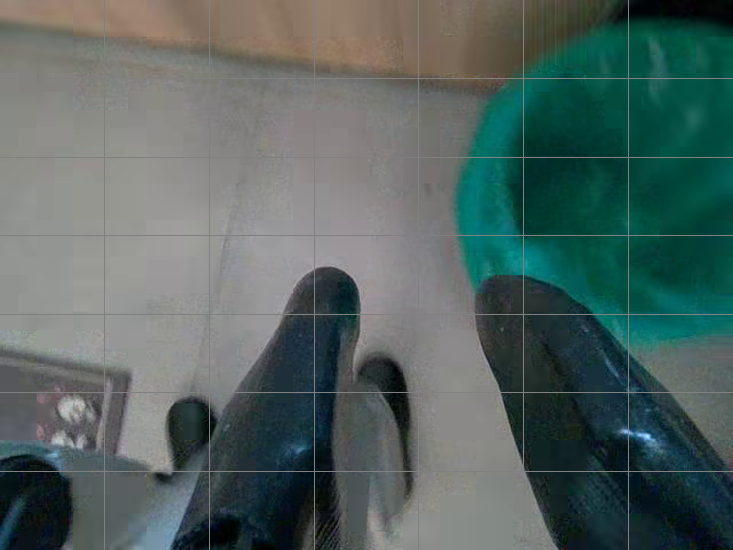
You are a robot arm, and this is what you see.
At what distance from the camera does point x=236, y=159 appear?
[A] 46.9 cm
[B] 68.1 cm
[B]
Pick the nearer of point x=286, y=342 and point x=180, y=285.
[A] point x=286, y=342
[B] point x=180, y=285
[A]
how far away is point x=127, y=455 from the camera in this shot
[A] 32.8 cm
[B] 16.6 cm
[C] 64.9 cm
[C]
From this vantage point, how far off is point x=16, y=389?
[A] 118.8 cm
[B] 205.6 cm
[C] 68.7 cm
[C]
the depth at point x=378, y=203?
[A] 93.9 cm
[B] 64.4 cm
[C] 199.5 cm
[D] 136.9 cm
[B]
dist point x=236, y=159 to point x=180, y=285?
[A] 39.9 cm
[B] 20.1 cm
[B]
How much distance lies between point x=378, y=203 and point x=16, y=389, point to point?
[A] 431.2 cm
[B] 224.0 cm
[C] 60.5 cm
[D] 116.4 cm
[C]
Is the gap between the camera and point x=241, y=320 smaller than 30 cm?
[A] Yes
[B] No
[B]
